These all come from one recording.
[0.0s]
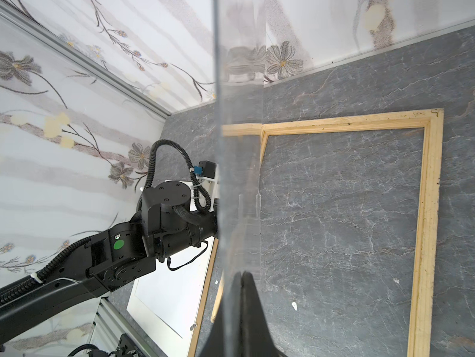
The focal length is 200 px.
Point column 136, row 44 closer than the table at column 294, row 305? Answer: nope
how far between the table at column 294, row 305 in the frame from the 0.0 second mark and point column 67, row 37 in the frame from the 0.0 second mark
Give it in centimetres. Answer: I'd say 92.6 centimeters.
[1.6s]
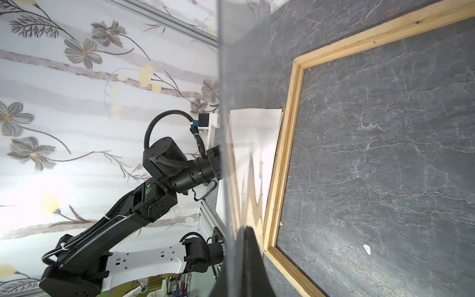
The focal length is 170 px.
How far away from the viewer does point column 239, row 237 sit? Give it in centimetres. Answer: I'd say 8.5 centimeters.
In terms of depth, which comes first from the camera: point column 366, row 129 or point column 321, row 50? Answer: Point column 366, row 129.
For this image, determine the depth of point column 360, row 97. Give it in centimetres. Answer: It's roughly 27.7 centimeters from the lens.
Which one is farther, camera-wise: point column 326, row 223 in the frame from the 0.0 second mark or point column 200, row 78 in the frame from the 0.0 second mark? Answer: point column 200, row 78 in the frame from the 0.0 second mark
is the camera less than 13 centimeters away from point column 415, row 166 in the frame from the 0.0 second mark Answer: nope
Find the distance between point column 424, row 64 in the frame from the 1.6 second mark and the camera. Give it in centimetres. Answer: I'd estimate 21.6 centimeters.
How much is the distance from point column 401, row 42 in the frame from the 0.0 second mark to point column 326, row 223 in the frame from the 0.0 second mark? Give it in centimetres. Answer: It comes to 36.8 centimeters.
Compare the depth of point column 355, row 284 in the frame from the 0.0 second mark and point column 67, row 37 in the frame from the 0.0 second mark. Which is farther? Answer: That's point column 67, row 37 in the frame from the 0.0 second mark.
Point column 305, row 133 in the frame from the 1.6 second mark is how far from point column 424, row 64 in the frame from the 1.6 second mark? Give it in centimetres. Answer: About 19.6 centimeters apart.
